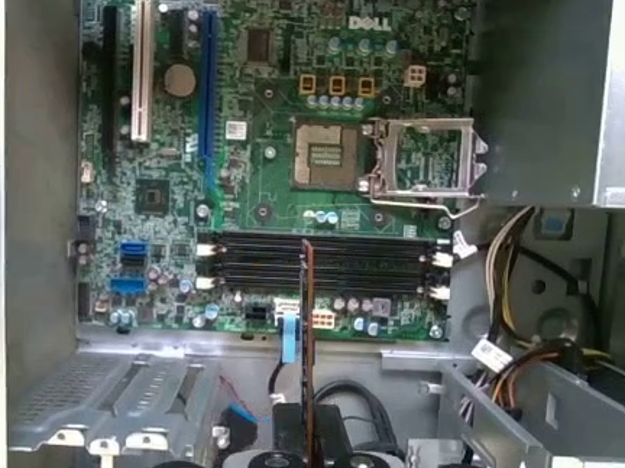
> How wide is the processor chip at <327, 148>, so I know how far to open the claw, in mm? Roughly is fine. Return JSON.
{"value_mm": 40}
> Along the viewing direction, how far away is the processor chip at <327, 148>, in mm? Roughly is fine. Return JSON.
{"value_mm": 366}
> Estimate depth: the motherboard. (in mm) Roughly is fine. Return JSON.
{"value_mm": 362}
